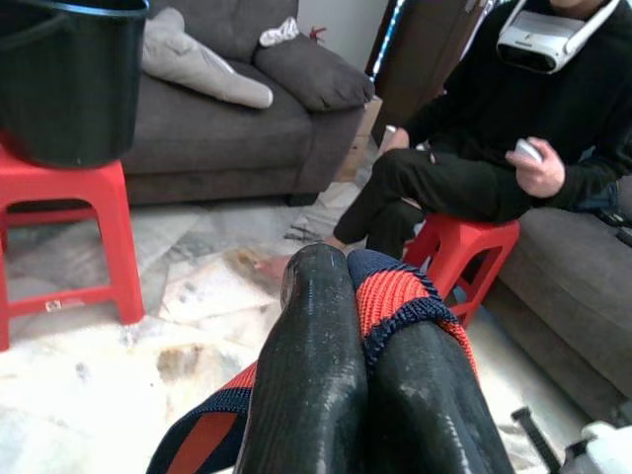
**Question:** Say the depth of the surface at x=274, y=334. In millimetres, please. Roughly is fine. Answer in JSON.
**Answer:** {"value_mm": 65}

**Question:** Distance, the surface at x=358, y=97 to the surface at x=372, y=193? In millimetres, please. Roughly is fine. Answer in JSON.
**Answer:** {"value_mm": 540}

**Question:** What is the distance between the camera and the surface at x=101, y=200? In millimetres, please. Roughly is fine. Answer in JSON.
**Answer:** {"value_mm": 804}

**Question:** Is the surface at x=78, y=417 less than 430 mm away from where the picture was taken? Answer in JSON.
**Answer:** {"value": false}

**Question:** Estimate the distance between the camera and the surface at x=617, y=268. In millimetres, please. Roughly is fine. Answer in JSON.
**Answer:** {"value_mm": 1114}

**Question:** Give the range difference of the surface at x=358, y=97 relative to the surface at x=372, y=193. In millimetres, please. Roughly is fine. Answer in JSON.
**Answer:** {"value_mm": 390}

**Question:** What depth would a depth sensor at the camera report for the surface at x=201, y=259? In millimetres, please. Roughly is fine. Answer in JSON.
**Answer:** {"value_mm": 1237}

